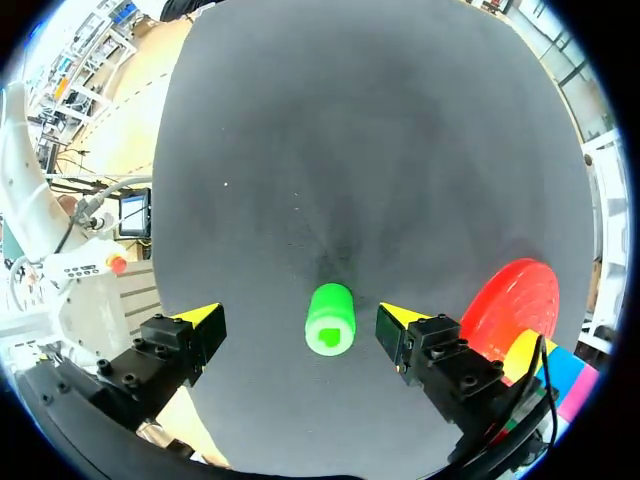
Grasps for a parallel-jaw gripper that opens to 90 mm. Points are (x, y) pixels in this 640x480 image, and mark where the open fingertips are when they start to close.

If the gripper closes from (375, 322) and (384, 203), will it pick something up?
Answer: No

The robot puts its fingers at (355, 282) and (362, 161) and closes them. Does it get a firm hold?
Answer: No

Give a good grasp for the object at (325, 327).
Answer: [[291, 306], [370, 315]]

